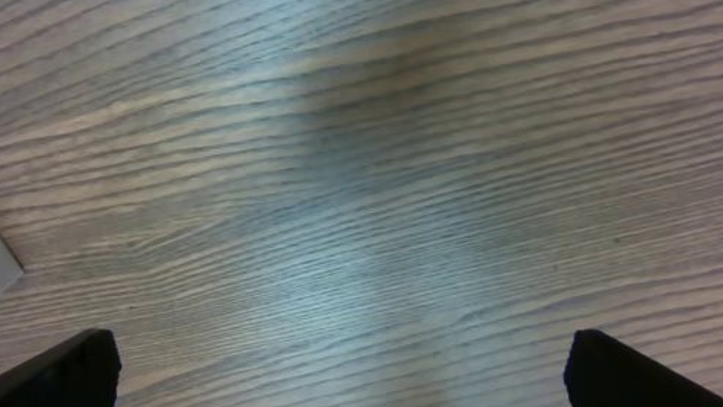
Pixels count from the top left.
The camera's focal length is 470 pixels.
Determine the distance from the surface at 419,380 to the surface at 249,365. [mm]
Answer:
105 millimeters
At what distance from the camera does the surface at 484,223 appear? [mm]
Answer:
251 millimeters
What's the camera's distance to the surface at 419,380? [mm]
Answer:
298 millimeters
Given the surface at 349,378 and the surface at 124,21, return the one closer to the camera.
Answer:
The surface at 124,21
The surface at 496,304 from the surface at 124,21, distance? [mm]
Answer:
240 millimeters
Any idea how far the surface at 349,378 is from the surface at 484,223? [mm]
Answer:
130 millimeters
